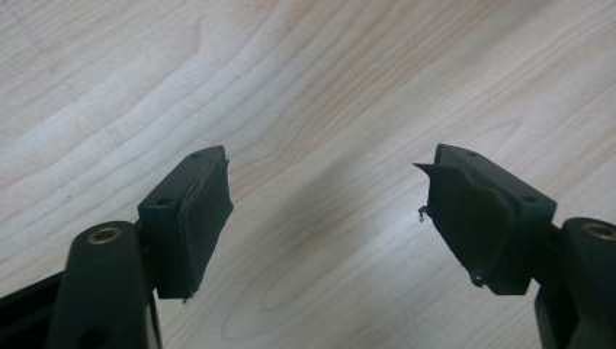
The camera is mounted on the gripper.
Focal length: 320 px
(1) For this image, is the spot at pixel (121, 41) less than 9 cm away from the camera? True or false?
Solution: false
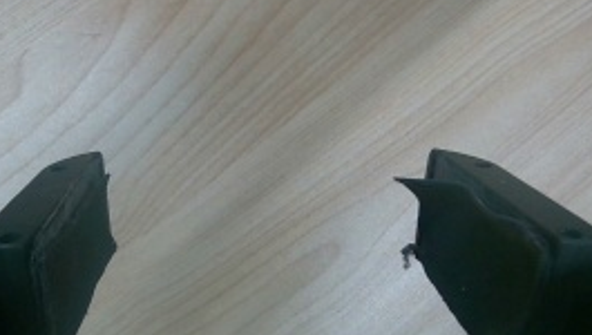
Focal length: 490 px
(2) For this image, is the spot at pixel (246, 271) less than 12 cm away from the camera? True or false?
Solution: false
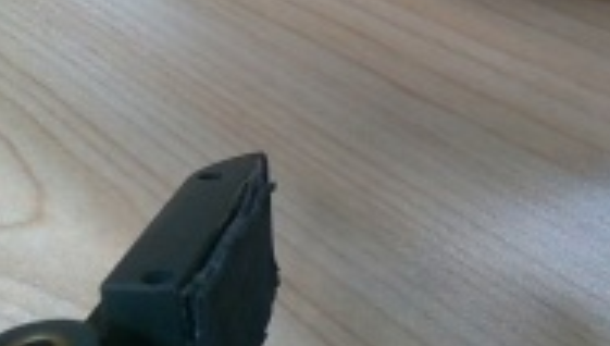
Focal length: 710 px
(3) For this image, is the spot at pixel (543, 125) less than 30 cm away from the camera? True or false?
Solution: true
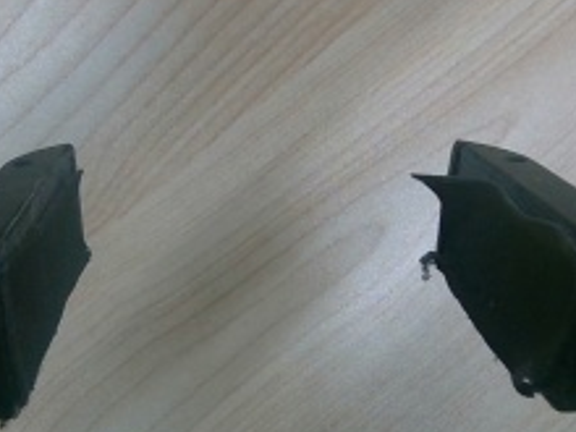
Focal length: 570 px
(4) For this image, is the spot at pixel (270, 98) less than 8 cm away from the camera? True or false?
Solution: false
